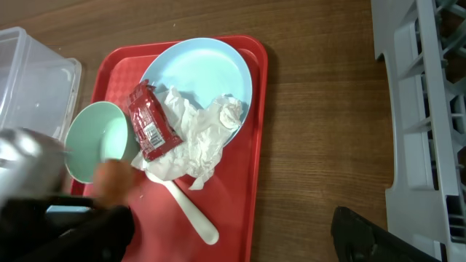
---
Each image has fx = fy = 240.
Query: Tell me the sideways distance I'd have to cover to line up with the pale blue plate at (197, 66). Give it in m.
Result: left by 0.052
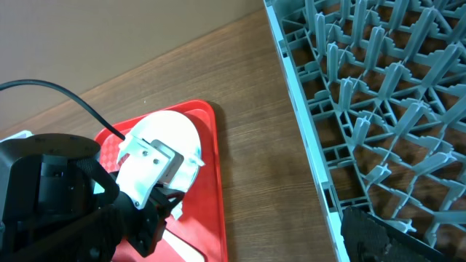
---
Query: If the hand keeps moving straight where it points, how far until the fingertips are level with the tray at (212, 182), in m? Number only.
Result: 0.246
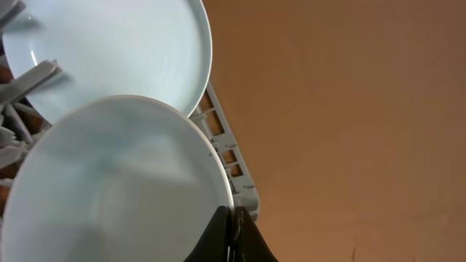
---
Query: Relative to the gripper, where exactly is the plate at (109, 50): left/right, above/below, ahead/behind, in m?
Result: left by 0.120, up by 0.047 and forward by 0.169
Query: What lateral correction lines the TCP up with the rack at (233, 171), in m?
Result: right by 0.003
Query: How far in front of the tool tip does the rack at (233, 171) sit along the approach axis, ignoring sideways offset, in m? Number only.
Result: 0.334
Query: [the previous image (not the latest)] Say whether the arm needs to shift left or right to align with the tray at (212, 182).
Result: left
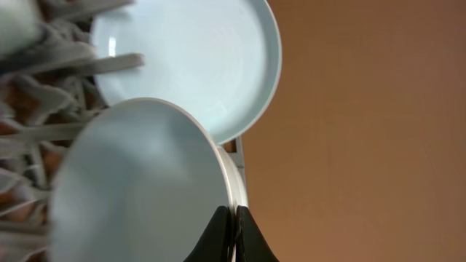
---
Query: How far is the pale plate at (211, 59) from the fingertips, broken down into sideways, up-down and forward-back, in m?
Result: left by 0.022, up by 0.035 and forward by 0.189
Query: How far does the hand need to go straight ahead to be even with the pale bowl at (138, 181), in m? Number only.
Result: 0.052
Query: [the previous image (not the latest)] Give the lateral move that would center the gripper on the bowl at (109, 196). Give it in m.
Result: left by 0.077
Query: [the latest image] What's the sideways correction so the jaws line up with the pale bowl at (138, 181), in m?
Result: left by 0.059
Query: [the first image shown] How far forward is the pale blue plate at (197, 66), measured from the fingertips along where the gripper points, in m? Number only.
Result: 0.295
